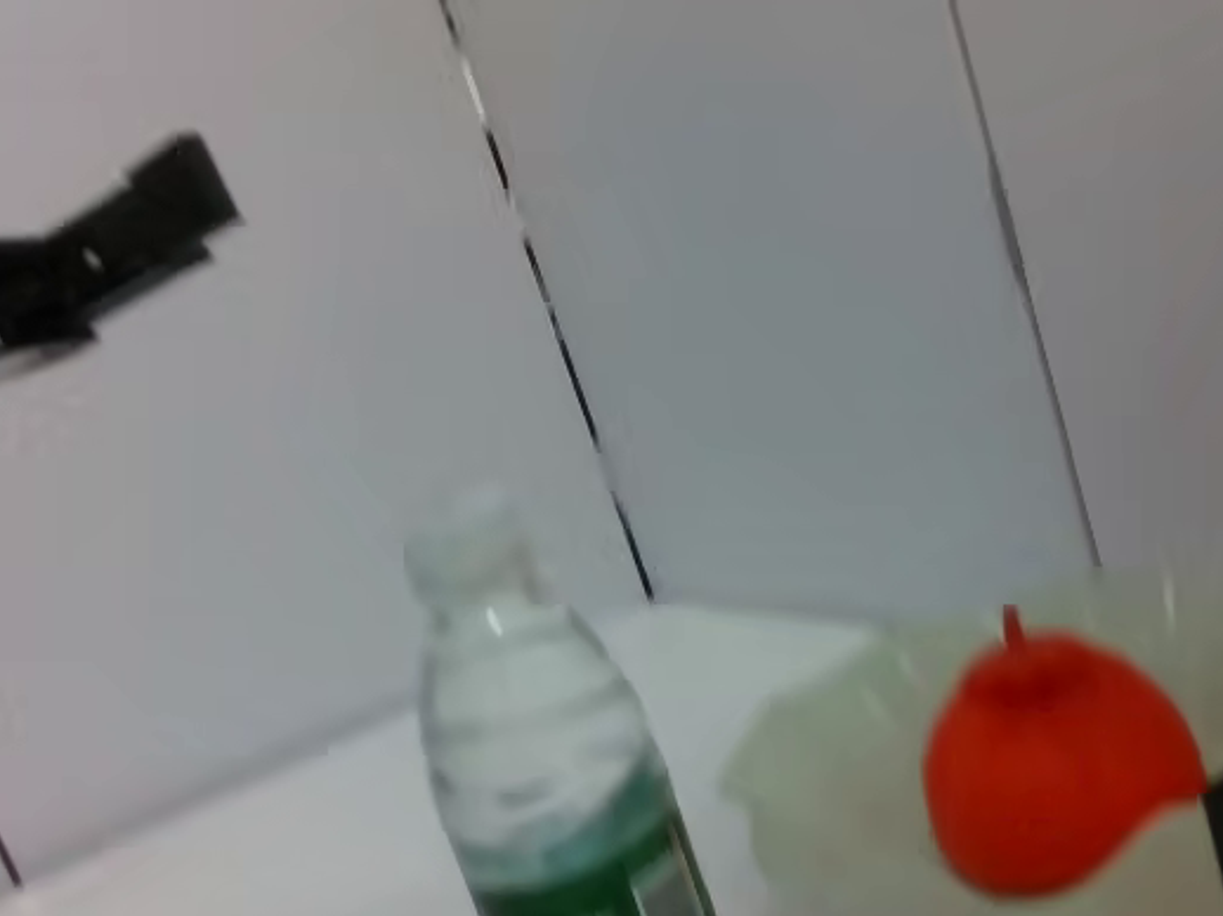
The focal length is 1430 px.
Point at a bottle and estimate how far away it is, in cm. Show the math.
Position in the image: (577, 874)
Edge pixels: (458, 862), (670, 780)
Size in pixels = sqrt((670 - 458)^2 + (862 - 780)^2) = 227 px
Physical size: about 5.9 cm
Depth = focal length * physical size / size in pixels = 1430 * 5.9 / 227 = 37.2 cm
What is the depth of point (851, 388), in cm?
69.1
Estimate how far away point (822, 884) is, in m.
0.39
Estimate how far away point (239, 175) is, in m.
0.81
